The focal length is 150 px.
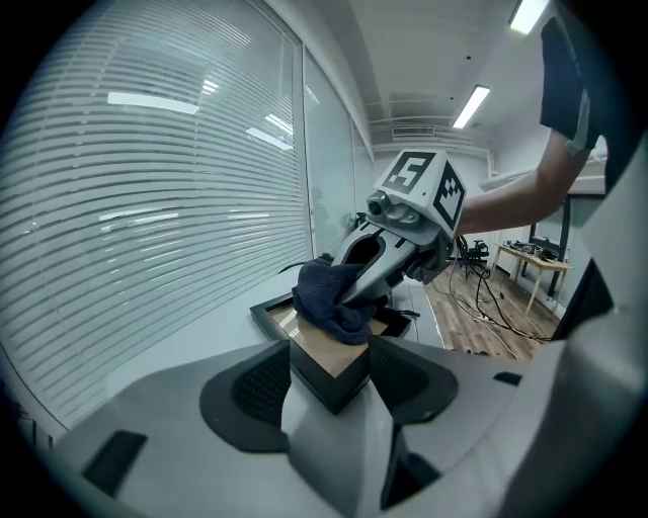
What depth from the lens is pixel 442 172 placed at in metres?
0.111

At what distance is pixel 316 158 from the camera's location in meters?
0.775

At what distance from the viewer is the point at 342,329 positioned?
151 mm

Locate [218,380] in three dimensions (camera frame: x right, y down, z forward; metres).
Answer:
(-0.046, 0.053, 0.048)

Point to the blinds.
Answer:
(152, 202)

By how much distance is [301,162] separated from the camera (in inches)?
26.09

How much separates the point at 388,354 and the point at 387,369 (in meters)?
0.013

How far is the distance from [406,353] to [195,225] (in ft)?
1.471

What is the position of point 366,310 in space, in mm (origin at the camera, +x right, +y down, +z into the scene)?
(48, 58, 167)

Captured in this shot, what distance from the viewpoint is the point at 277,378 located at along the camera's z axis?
82 millimetres

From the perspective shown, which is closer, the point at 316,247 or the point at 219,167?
the point at 219,167

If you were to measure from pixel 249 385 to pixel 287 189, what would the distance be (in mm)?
662

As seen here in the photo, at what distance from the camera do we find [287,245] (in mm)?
636

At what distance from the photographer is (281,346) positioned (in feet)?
0.314

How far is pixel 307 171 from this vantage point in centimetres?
70.9

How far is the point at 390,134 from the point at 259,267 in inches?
140.32

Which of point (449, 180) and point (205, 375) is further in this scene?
point (449, 180)

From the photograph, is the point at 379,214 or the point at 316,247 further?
the point at 316,247
